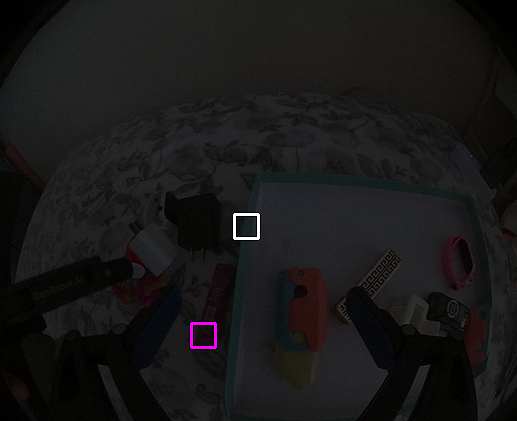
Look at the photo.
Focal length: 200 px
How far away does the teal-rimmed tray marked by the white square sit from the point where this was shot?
approximately 17.8 cm

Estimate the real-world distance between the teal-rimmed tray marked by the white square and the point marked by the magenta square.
approximately 10.9 cm

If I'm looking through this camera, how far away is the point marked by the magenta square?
approximately 15.9 cm

